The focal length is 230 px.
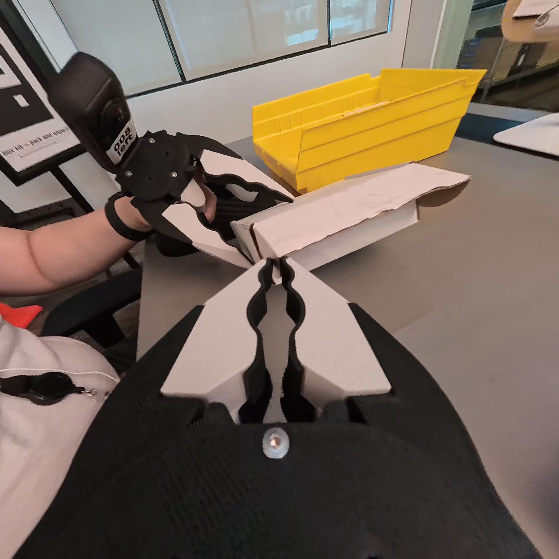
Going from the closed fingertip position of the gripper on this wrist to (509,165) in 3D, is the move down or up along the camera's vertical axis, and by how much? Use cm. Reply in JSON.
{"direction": "up", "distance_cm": 15.0}

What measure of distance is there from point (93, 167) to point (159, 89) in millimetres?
951

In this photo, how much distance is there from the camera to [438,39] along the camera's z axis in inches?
95.02

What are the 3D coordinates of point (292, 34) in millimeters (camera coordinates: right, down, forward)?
(127, -2396, 2293)

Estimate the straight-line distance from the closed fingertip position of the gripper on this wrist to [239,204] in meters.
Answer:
0.240

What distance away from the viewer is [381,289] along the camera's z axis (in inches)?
8.89

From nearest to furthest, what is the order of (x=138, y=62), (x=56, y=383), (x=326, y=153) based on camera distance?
(x=56, y=383), (x=326, y=153), (x=138, y=62)

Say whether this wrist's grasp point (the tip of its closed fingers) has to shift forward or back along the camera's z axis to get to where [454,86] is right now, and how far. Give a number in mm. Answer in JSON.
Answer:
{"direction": "forward", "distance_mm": 163}

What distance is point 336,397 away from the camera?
0.064 meters

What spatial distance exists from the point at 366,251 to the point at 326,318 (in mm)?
199

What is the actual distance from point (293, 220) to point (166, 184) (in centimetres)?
14.2

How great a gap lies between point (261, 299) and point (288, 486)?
0.223ft

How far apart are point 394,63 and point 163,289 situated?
3799 mm

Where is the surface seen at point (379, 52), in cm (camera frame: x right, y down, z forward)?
(111.0, -250.7, 259.4)

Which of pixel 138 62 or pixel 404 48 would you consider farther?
pixel 404 48

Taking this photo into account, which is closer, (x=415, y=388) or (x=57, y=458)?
(x=415, y=388)

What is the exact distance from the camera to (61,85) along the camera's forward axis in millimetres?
142

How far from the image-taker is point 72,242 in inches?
13.46

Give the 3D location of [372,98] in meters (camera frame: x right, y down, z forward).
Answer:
(0.191, -0.372, 0.483)

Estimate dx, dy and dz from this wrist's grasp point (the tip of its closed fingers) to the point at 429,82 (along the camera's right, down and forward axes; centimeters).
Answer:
(24.9, -31.2, 23.4)

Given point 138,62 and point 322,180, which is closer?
point 322,180

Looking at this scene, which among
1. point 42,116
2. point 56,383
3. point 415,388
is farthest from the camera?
point 42,116

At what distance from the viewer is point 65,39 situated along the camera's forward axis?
5.822 ft

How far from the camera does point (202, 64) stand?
86.32 inches

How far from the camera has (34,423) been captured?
8.10 inches

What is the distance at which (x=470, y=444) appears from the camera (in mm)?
54

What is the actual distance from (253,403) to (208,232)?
15.3 cm
